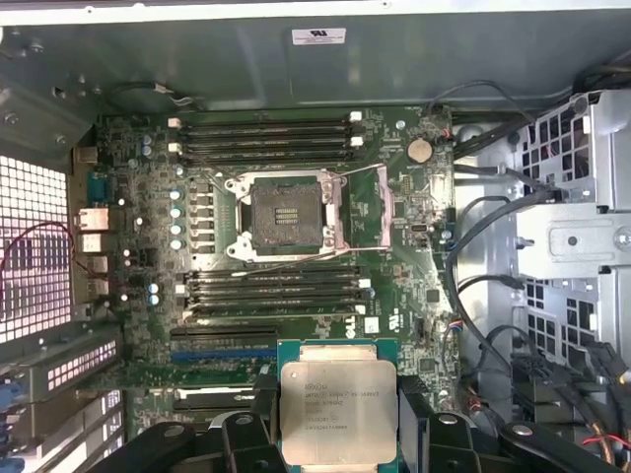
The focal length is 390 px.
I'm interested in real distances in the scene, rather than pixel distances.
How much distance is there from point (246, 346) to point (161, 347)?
7.3 centimetres

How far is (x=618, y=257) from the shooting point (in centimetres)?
25.1

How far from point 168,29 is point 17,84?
9.1 cm

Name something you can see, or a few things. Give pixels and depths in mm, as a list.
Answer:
- motherboard [414, 285]: 333 mm
- cpu [339, 409]: 139 mm

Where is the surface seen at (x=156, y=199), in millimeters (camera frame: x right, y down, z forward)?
(-136, -36, 332)

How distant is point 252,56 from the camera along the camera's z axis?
244 mm

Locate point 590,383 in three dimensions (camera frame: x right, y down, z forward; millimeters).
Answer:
(181, 94, 254)

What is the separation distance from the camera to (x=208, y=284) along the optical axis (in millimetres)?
329

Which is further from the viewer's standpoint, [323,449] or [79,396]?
[79,396]

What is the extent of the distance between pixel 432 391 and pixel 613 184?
0.208 metres

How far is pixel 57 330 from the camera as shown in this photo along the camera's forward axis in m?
0.275

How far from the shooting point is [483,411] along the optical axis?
0.323m

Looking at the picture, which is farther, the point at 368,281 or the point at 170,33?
the point at 368,281

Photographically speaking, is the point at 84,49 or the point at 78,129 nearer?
the point at 84,49

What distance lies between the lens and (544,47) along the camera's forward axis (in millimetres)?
239

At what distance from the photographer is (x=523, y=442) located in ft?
0.323

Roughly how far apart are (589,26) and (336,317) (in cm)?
25.5

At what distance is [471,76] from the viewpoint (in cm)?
28.2
